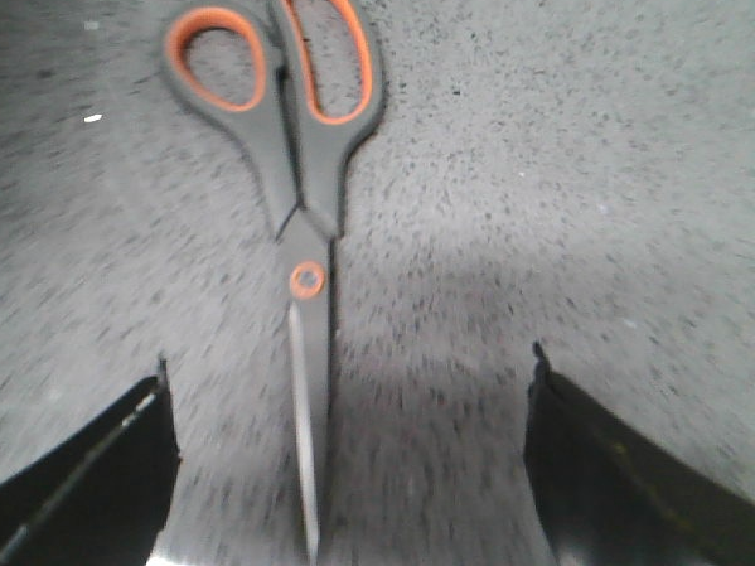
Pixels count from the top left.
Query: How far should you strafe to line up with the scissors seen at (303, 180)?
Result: 0.017 m to the left, roughly.
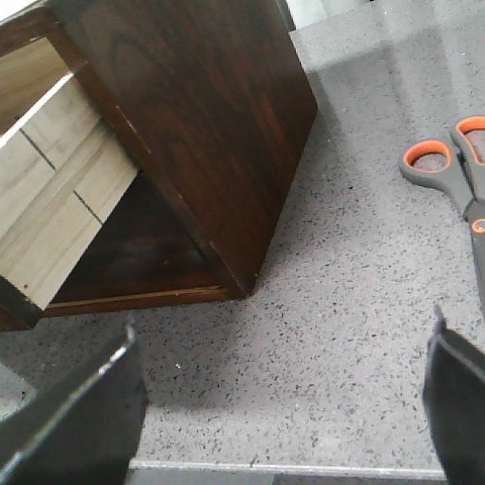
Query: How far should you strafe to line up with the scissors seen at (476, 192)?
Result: 0.125 m to the right, roughly.
